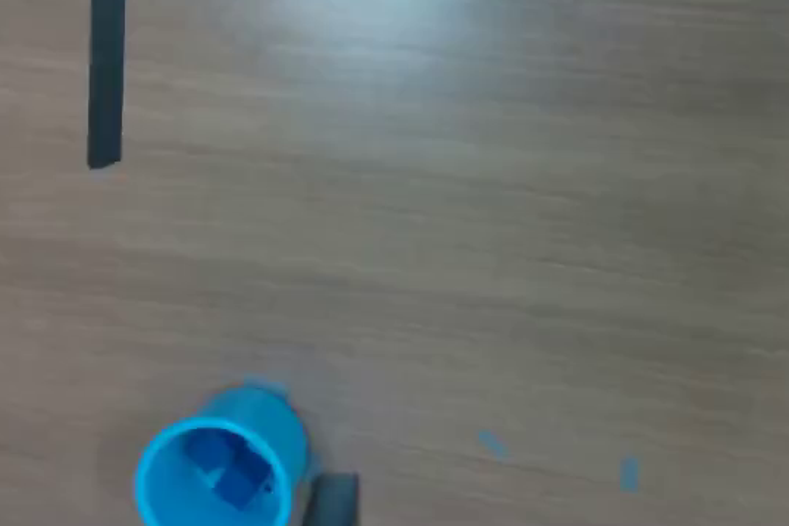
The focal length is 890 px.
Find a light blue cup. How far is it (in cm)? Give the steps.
Pixel: (221, 472)
Edge pixels: (141, 459), (307, 459)
Apparent size = 307 - 141 = 166 px
Physical size ≈ 10.7 cm
Distance = focal length × physical size / apparent size = 890 × 10.7 / 166 = 57.4 cm
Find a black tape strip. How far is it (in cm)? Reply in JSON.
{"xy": [106, 28], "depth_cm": 59.3}
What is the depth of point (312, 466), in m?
0.628
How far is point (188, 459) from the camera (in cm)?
62.0
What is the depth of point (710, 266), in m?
0.573
